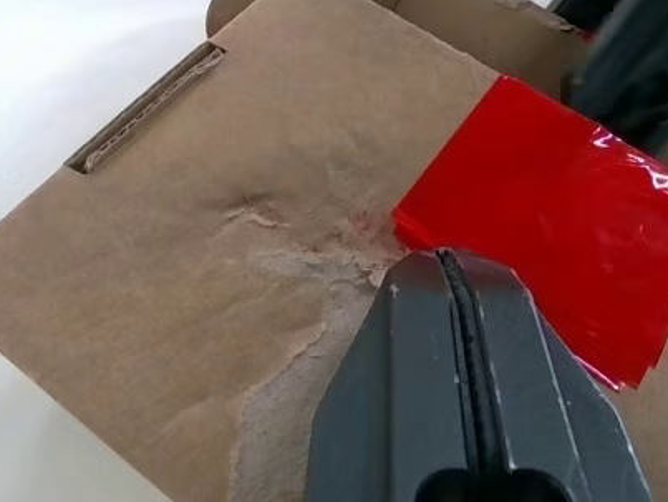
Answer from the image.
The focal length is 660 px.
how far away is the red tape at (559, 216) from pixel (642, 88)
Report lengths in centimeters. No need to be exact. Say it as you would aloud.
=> four centimetres
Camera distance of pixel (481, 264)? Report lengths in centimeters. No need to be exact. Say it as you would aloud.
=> nine centimetres
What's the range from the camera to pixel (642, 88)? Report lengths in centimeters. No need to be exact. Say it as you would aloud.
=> twelve centimetres
